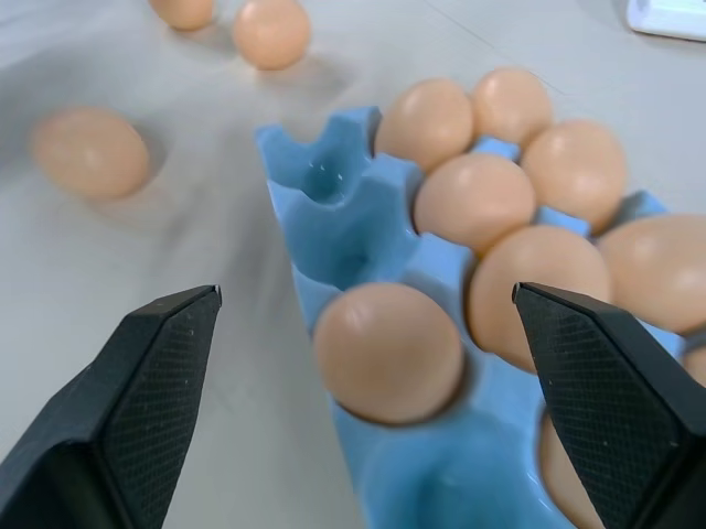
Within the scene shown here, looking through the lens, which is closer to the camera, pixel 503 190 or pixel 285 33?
pixel 503 190

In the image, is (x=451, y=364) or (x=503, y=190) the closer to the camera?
(x=451, y=364)

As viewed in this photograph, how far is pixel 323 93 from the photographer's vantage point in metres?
0.28

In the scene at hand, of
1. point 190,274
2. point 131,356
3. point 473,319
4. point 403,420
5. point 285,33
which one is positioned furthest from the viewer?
point 285,33

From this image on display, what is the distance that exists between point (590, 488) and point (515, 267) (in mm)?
79

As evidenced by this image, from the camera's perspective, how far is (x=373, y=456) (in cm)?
11.1

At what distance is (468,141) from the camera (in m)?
0.20

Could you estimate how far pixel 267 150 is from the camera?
197 millimetres

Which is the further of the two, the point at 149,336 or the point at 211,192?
the point at 211,192

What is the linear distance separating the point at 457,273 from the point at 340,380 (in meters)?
0.05

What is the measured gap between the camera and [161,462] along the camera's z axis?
6.9cm

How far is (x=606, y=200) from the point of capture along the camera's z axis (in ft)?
0.58

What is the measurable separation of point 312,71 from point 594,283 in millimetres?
230

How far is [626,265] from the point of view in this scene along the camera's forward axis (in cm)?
15.3

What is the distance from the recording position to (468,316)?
5.68 inches

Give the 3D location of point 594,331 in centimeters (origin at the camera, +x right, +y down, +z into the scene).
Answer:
(4.2, 1.2, 7.2)

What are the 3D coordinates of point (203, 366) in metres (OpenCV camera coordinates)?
(-0.030, 0.022, 0.093)

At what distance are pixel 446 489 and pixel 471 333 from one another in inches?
1.89

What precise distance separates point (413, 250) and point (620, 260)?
7.4cm

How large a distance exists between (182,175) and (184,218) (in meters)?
0.03

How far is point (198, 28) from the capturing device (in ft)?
1.04

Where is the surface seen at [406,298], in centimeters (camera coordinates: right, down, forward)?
(1.8, 1.0, 12.9)

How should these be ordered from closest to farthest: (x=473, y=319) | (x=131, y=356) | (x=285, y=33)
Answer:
(x=131, y=356) < (x=473, y=319) < (x=285, y=33)
